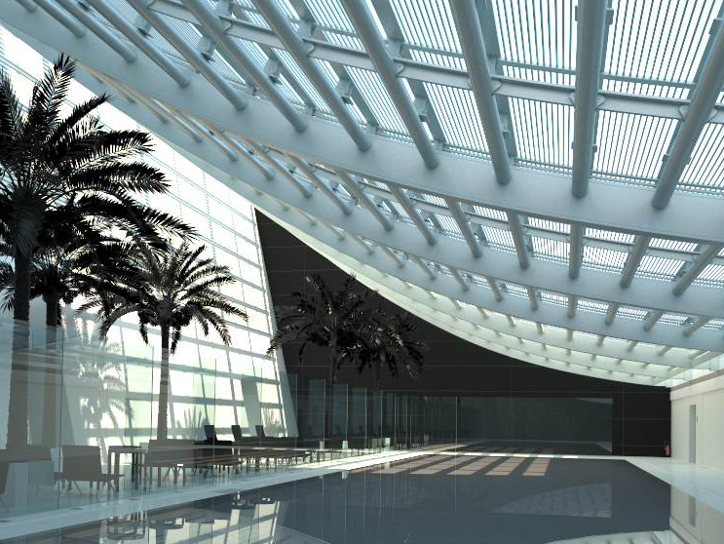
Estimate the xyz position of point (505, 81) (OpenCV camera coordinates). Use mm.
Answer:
(1336, -1755, 8370)

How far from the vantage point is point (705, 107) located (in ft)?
24.4

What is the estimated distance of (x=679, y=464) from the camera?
103 ft

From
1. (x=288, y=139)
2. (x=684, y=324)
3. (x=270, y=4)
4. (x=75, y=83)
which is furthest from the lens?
(x=75, y=83)

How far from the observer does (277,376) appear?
21.6 m

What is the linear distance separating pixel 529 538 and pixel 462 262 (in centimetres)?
791

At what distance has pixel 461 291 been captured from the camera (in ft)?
76.7

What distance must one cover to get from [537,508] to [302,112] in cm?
745

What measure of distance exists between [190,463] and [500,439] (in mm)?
25419

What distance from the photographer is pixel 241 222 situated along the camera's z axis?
140ft

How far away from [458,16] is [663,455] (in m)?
36.2

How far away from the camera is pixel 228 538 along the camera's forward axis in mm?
9591

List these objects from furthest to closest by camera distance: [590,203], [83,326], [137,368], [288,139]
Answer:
[83,326] > [137,368] > [288,139] > [590,203]

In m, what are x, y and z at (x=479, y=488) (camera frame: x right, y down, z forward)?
(2.56, 4.68, 18.04)

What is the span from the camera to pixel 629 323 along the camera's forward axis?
22.2m

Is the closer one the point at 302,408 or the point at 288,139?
the point at 288,139

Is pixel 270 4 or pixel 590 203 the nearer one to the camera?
pixel 270 4

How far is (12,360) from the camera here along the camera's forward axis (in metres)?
11.1

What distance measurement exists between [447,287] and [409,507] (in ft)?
34.4

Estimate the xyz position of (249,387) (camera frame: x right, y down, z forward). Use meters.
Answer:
(-2.62, 2.69, 19.64)

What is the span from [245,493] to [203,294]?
12487 millimetres

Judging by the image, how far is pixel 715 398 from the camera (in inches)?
1101

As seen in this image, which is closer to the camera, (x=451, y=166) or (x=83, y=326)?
(x=451, y=166)
